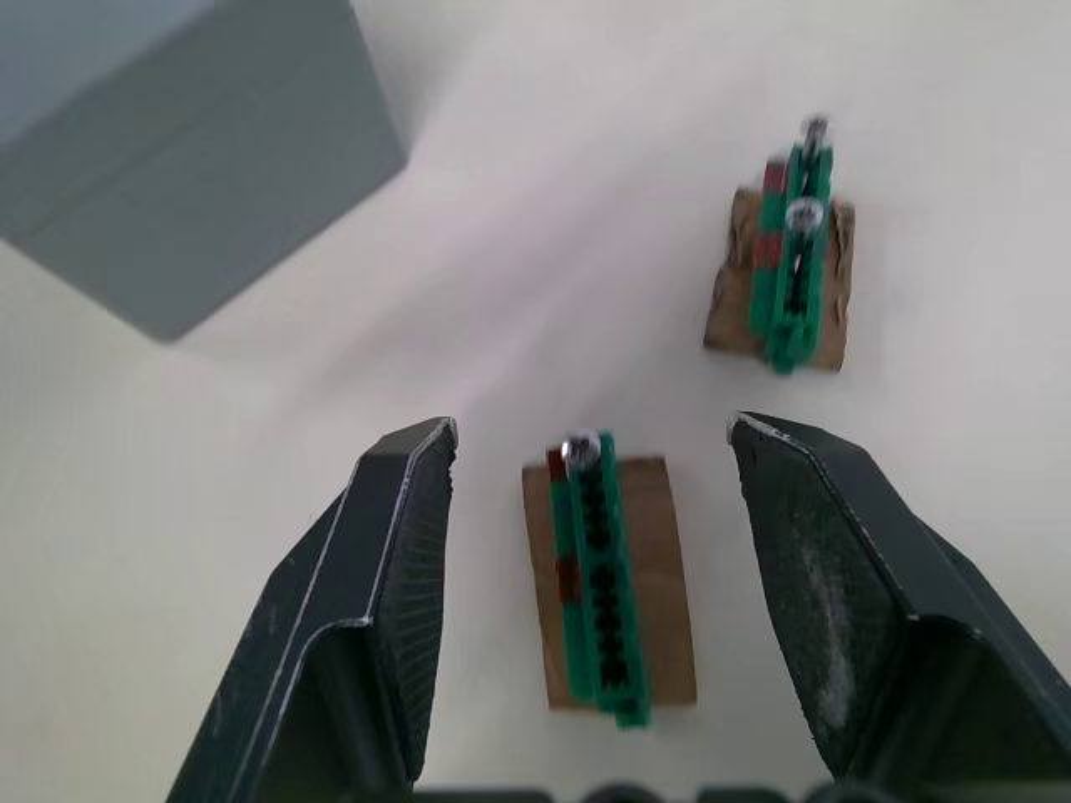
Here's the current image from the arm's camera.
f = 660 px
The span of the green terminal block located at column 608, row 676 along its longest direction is 0.045 m.
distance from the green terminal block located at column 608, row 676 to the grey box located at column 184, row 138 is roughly 0.117 m
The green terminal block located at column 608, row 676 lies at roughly 0.103 m from the camera.
